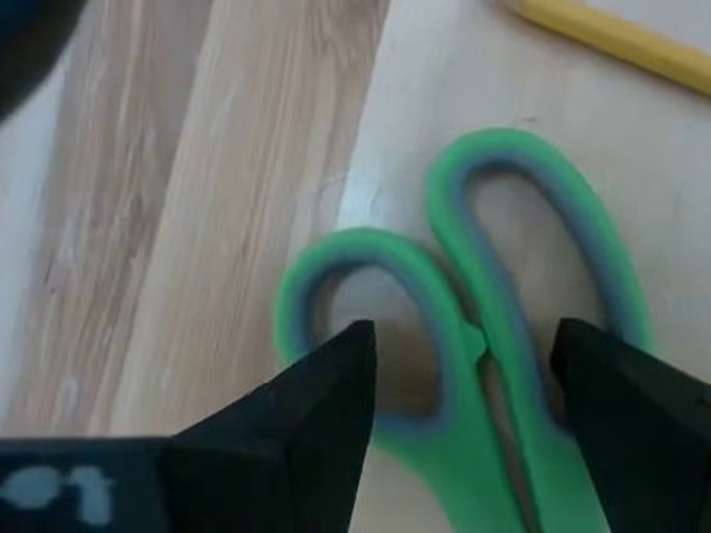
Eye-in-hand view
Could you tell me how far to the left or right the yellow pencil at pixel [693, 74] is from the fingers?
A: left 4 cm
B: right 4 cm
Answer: B: right 4 cm
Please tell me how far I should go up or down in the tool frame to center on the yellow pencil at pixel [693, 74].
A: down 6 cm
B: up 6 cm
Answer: B: up 6 cm
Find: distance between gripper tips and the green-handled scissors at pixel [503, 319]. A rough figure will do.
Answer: 1 cm
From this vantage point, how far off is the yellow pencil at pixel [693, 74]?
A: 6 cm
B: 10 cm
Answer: B: 10 cm
